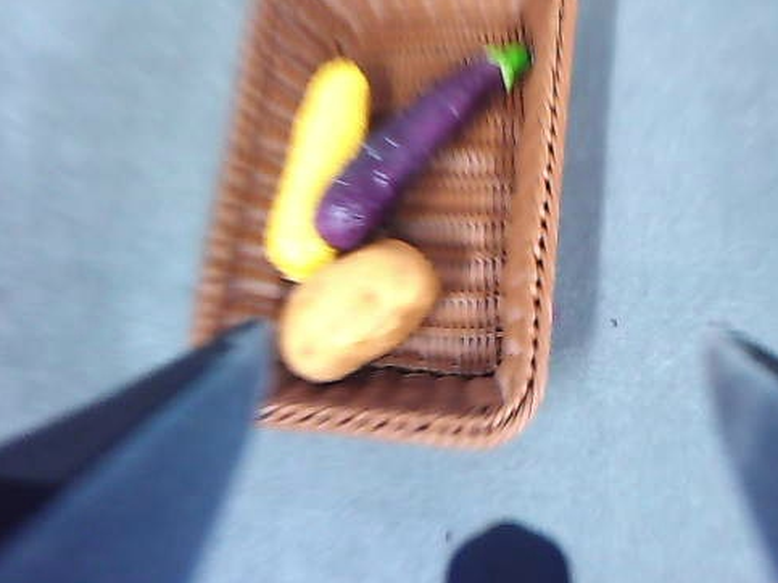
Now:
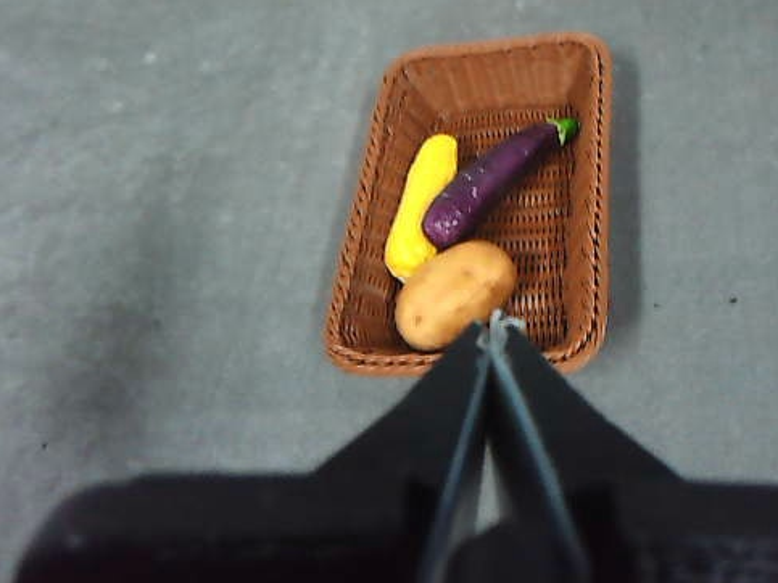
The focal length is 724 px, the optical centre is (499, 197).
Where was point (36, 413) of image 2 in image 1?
out of view
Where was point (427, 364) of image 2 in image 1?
[312, 424]
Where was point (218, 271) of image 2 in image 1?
[67, 227]
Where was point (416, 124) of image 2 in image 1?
[313, 41]
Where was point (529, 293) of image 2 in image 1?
[455, 298]
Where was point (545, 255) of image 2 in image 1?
[479, 246]
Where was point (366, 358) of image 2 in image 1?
hidden
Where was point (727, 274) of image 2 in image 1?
[707, 286]
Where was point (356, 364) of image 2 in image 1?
hidden
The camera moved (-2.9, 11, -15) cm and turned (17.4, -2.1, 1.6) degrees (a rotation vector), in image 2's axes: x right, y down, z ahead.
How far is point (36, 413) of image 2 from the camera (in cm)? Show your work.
Match in image 1: out of view, so can't triangulate
Depth by eye: about 57.9 cm
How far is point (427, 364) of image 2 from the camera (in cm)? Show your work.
Match in image 1: (312, 424)
Lens distortion: small
Without the rotation = (312, 424) rotated by (-17.4, 2.1, -1.6) degrees = (323, 703)
Disparity in y = 703 - 364 = 339 px
Pixels from centre = 703 - 197 = 506 px
Depth = (focal length * move down - pixels from centre * move ahead) / disparity = (724 * 11 - 506 * (-15)) / 339 = (7964 - (-7590)) / 339 = 15554 / 339 = 45.9 cm
